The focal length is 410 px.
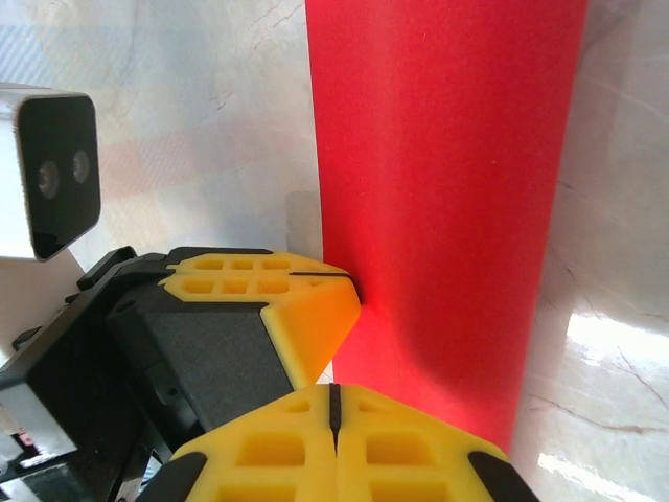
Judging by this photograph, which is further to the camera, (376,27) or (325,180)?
(325,180)

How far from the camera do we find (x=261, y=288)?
135mm

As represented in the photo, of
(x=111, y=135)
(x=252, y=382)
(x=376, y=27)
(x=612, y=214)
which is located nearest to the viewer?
(x=612, y=214)

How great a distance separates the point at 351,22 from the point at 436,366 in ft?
0.34

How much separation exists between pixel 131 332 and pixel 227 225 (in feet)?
0.31

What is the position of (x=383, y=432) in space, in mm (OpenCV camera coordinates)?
(9, 30, 68)

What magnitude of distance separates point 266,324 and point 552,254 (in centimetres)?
7.7

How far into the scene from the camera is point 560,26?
7.7 centimetres

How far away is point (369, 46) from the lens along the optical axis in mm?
110

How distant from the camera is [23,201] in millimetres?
101

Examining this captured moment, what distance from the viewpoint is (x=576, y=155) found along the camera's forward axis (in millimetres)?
85

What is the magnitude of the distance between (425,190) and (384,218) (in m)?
0.02

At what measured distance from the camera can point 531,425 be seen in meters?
0.12

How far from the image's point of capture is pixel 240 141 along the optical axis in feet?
0.57

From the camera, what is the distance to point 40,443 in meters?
0.10

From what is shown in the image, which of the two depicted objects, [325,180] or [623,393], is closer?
[623,393]

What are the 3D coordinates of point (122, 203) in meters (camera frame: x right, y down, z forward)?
(-0.164, -0.039, 0.324)

